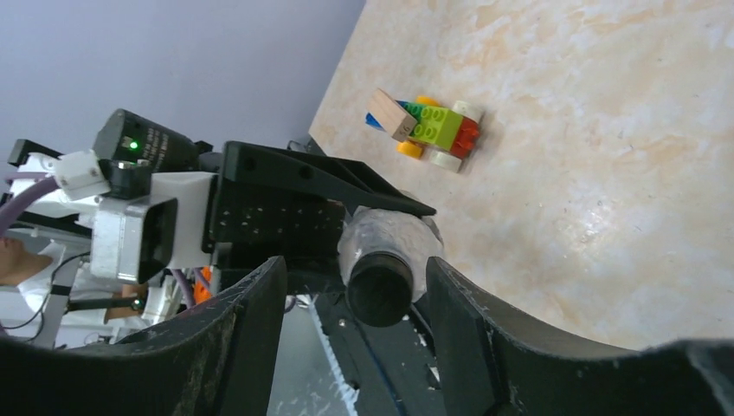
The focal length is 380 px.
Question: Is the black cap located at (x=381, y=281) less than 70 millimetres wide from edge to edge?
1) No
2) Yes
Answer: 2

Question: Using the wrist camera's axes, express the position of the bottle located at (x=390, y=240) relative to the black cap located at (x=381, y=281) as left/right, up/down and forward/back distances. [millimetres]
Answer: 6 millimetres to the right / 15 millimetres up / 28 millimetres forward

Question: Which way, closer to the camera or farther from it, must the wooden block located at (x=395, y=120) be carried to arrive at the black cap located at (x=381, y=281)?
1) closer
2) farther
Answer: 1

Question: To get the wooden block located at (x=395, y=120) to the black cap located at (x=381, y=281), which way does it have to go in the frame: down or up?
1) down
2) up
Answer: 1

